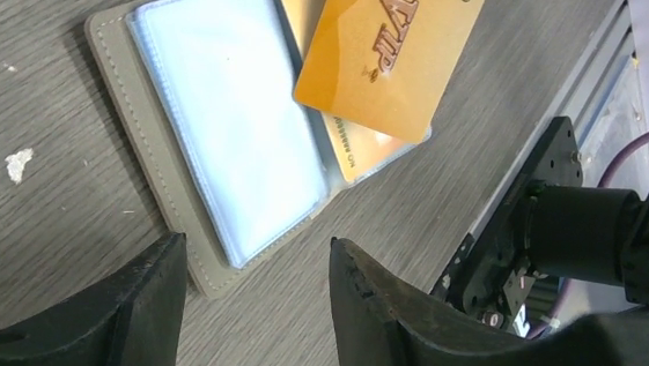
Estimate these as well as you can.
> Quick one: depth of the spot at (225,53)?
1: 57 centimetres
2: 17 centimetres
3: 9 centimetres
4: 31 centimetres
2
> Tell me the distance between the camera and the spot at (327,325).
1: 41 centimetres
2: 23 centimetres
2
> Is the spot at (487,210) out past 20 centimetres from the camera?
1: No
2: Yes
2
> Need depth of the spot at (367,260) from the camera.
1: 12 centimetres
2: 22 centimetres
1
> Of the spot at (509,14) and the spot at (309,251), is the latter farther from the camera?
1: Yes
2: No
2
> What's the camera depth reading for the spot at (609,229)?
1: 32 centimetres
2: 58 centimetres
3: 18 centimetres
1
> How far would I have to move to get from the spot at (609,229) to the spot at (225,53) in a straight line?
1: 26 centimetres
2: 71 centimetres
3: 43 centimetres
4: 16 centimetres
1
